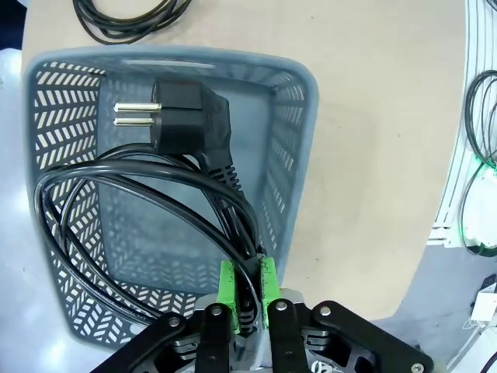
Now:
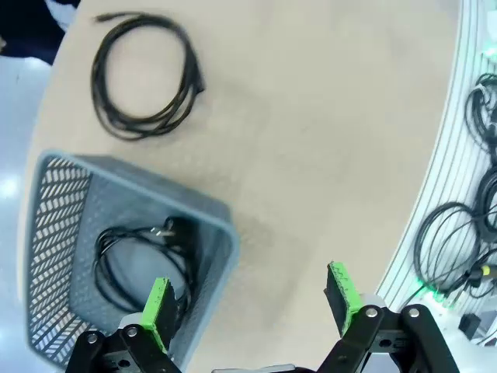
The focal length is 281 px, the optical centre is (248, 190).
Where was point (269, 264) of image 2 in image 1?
[335, 146]
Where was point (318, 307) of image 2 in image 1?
[397, 190]
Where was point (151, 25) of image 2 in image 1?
out of view
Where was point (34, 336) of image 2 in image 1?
[76, 321]
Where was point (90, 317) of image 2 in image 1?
[137, 278]
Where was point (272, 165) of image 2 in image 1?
[310, 28]
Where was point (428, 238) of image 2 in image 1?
[476, 109]
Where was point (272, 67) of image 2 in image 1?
out of view
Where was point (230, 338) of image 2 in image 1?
[307, 253]
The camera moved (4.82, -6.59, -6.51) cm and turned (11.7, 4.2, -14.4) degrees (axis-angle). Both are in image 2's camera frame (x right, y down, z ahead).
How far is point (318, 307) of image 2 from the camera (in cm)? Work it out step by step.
Same point in image 1: (397, 190)
Lens distortion: too large to triangulate
Estimated depth ≈ 40.0 cm
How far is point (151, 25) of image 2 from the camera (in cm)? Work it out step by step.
Same point in image 1: out of view, so can't triangulate
Estimated depth ≈ 31.9 cm
